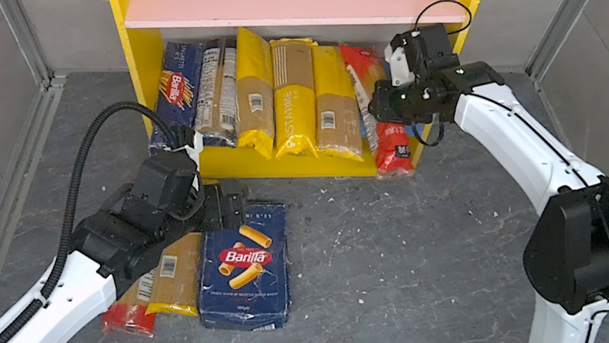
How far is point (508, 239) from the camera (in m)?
0.96
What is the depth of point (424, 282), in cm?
90.7
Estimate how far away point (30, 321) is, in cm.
46.4
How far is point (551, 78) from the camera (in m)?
1.25
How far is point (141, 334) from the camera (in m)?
0.84
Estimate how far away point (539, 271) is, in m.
0.55
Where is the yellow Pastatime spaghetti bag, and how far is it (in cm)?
(294, 61), 102.3 cm
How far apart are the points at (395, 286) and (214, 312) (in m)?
0.32
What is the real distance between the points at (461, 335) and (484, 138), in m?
0.40
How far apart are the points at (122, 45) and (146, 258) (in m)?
0.34
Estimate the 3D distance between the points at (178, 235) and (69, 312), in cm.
17.6
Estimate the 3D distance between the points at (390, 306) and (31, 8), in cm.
95.3
